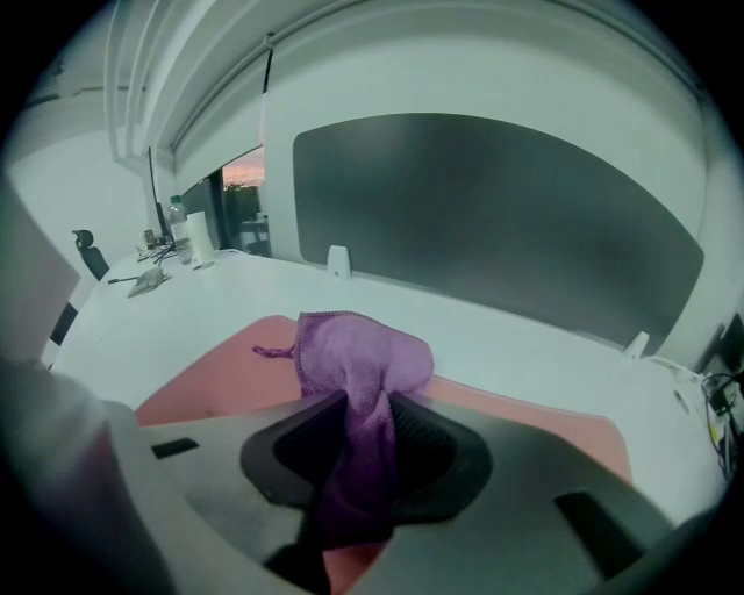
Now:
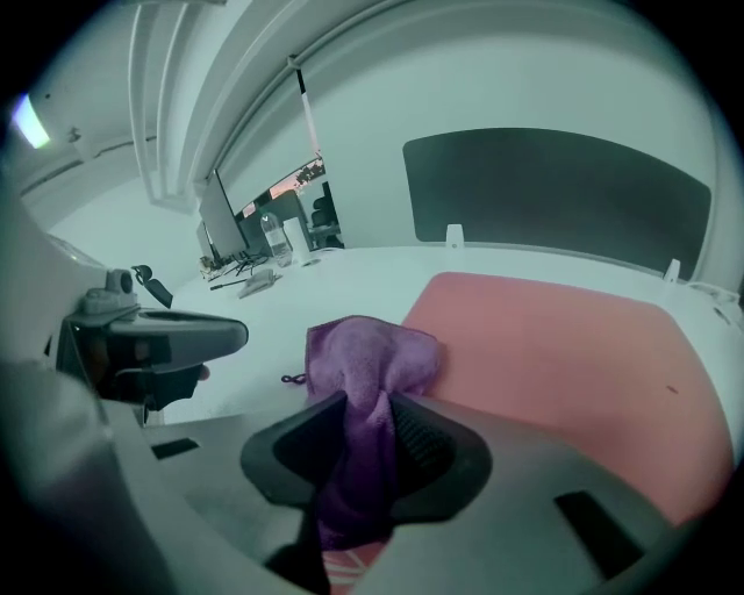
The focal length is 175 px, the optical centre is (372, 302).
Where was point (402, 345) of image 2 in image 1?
moved
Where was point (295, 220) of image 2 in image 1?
[200, 214]
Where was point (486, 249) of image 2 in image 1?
[376, 285]
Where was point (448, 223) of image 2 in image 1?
[332, 244]
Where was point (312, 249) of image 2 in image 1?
[218, 248]
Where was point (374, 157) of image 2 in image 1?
hidden
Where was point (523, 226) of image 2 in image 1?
[428, 261]
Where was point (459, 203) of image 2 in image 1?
[345, 219]
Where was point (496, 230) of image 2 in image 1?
[390, 262]
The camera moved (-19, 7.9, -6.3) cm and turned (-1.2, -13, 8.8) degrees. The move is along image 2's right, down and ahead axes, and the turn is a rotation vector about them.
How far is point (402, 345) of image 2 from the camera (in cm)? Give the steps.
Match in image 1: it moved, so can't triangulate
Depth ≈ 13.1 cm
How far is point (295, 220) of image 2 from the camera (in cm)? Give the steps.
Match in image 1: (200, 214)
Lens distortion: too large to triangulate
Depth ≈ 52.4 cm
